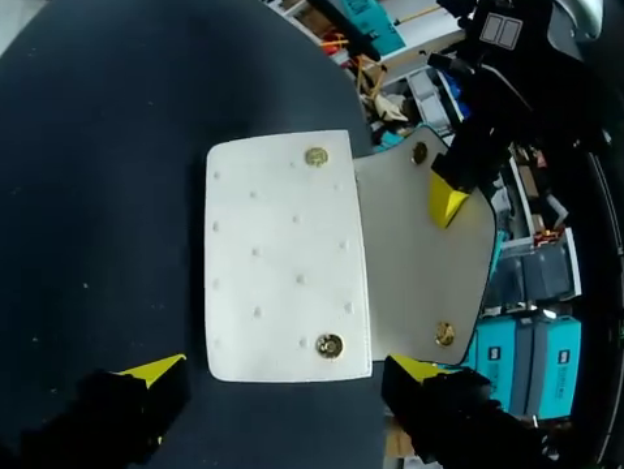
<question>Camera distance of pixel <74, 373>?
a: 4.9 in
b: 8.2 in</question>
<answer>a</answer>
<question>Would you say pixel <295, 160> or pixel <244, 93> is farther from the camera?
a: pixel <244, 93>
b: pixel <295, 160></question>
<answer>a</answer>
<question>What's the camera's distance to pixel <435, 50>?
a: 22.0 in
b: 46.9 in
c: 100.2 in
d: 10.3 in</question>
<answer>c</answer>
<question>Pixel <318, 418> from pixel <244, 93>, distance?
a: 18.2 in
b: 37.7 in</question>
<answer>a</answer>
<question>Check the photo: how much farther is pixel <341, 412> than pixel <192, 158>?
a: 2.6 in
b: 6.8 in
c: 4.2 in</question>
<answer>c</answer>
<question>Range to pixel <318, 418>?
a: 12.5 in
b: 3.7 in
c: 6.8 in
d: 2.0 in</question>
<answer>a</answer>
